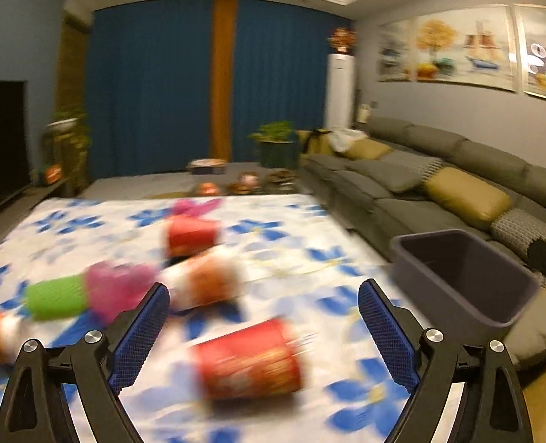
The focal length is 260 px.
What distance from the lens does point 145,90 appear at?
2604mm

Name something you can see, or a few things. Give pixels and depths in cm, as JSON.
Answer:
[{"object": "curtains", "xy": [155, 90], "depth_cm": 264.2}, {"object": "orange-and-white wrapper", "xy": [205, 281], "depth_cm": 26.8}, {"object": "red cup", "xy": [249, 359], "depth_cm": 17.5}, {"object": "counter", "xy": [60, 238], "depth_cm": 38.0}]

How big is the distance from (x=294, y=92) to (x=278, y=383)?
353.8cm

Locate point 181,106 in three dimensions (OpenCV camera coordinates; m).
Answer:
(-1.155, -1.473, 2.842)

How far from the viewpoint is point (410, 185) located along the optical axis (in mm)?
1638

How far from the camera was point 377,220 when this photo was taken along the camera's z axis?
152.3cm

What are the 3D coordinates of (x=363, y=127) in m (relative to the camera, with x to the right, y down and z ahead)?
(1.166, -1.190, 2.931)

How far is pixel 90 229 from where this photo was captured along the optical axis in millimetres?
426

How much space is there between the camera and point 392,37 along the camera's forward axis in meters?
2.170

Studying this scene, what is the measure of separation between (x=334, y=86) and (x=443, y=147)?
1.813m

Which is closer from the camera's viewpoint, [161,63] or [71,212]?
[71,212]

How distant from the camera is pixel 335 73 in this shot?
9.412 feet

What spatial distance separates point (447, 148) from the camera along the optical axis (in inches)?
65.49

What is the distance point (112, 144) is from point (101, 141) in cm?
18.5

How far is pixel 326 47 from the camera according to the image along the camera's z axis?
2.915 m

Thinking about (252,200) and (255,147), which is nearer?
(252,200)

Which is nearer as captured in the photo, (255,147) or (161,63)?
(161,63)

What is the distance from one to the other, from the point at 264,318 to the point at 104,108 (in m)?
3.493
